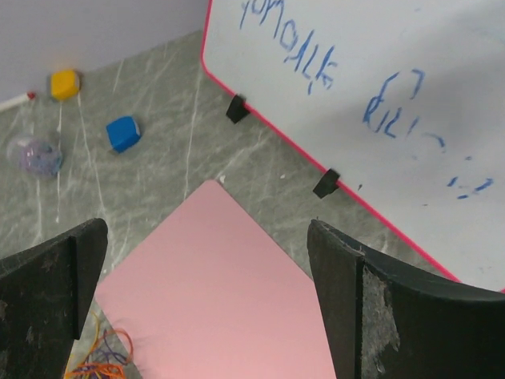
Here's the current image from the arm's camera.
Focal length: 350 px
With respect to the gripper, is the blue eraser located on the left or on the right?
Left.
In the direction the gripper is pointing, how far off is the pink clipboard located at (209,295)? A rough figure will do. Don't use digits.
Eight centimetres.
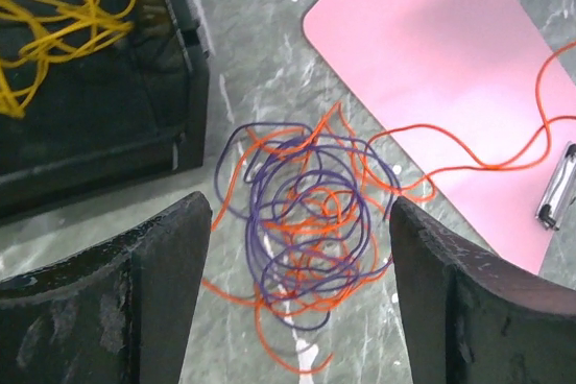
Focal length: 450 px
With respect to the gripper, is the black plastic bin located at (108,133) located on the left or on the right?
Left.
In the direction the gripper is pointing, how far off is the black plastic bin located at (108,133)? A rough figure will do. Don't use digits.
Eight centimetres.
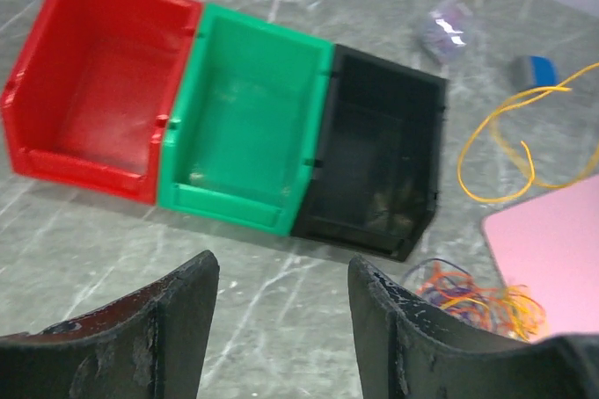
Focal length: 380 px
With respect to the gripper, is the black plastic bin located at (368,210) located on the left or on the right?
Right.
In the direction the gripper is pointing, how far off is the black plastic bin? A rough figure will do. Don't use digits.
Eighteen centimetres.
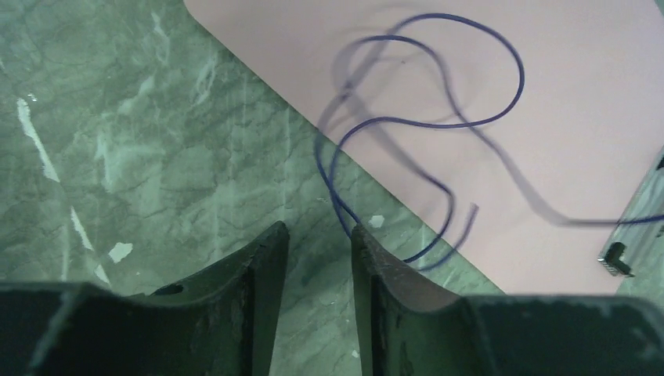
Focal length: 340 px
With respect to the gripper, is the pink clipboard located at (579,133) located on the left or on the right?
Right.
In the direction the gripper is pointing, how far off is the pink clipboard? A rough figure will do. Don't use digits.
Eight centimetres.
